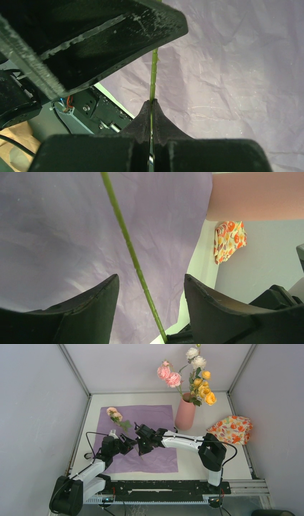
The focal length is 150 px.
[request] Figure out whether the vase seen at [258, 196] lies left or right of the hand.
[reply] right
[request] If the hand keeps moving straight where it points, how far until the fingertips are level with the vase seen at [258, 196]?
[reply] 232 millimetres
